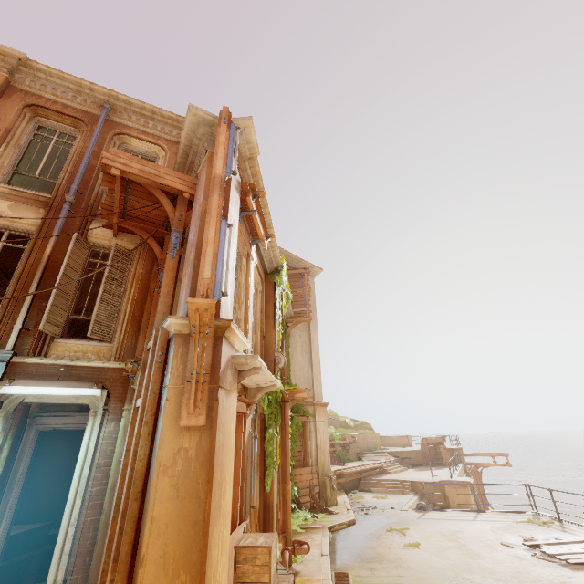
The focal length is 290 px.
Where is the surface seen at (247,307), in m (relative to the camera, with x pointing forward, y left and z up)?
(7.76, 1.18, -0.42)

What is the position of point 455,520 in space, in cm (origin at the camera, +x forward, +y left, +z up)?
(1138, -638, -890)

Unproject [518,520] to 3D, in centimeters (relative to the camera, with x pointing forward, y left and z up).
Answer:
(1112, -864, -871)

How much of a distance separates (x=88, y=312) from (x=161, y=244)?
8.39 meters

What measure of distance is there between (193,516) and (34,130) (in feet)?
36.2

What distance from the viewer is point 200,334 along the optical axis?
13.6 feet

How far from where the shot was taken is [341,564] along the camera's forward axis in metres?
7.87

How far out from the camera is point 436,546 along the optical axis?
29.2 feet

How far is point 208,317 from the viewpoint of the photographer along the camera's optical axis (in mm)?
3561

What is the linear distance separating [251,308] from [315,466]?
10004mm

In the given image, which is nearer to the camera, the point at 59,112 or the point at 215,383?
the point at 215,383

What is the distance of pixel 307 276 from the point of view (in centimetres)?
1717

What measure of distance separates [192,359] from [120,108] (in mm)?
9761

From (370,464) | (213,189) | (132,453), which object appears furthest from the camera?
(370,464)

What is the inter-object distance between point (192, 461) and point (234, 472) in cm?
270

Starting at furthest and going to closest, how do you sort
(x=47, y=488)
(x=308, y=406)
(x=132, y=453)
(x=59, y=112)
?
(x=308, y=406), (x=47, y=488), (x=59, y=112), (x=132, y=453)

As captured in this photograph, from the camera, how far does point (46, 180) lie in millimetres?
8148

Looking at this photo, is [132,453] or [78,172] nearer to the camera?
[132,453]

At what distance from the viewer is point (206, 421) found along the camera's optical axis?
12.6 feet

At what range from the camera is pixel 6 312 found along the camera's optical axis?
627 cm

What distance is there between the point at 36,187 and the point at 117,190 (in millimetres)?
3421

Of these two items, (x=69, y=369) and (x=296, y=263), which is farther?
(x=296, y=263)

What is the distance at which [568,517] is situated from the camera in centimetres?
3891
